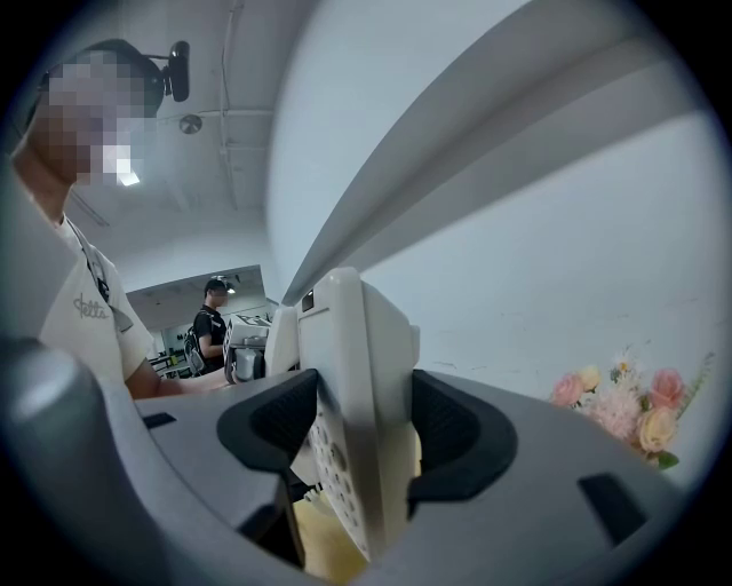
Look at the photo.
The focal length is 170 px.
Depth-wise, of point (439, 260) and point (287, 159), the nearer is point (439, 260).
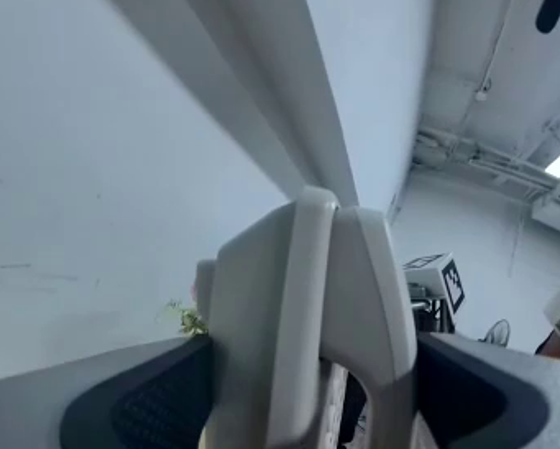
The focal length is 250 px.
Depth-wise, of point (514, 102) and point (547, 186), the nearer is point (514, 102).
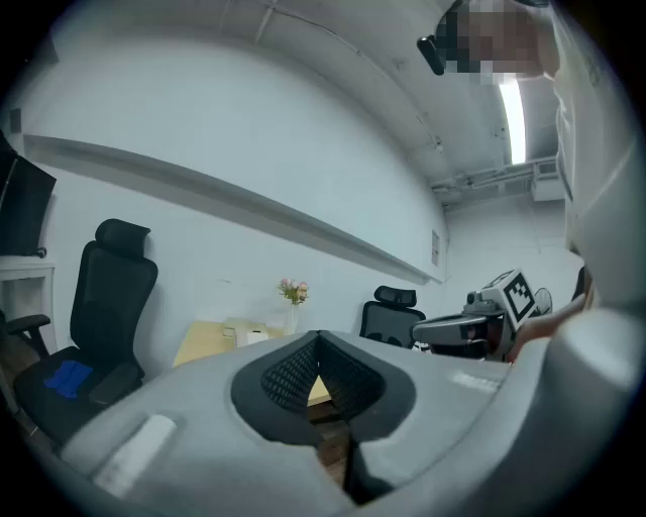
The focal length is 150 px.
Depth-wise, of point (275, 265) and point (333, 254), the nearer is point (275, 265).
